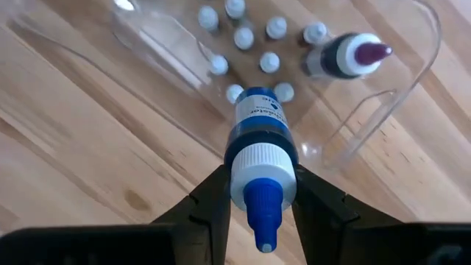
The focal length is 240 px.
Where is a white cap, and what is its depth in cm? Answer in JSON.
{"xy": [270, 59], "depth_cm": 21.9}
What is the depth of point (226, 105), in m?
0.271
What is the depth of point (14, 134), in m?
0.274
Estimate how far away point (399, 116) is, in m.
0.279
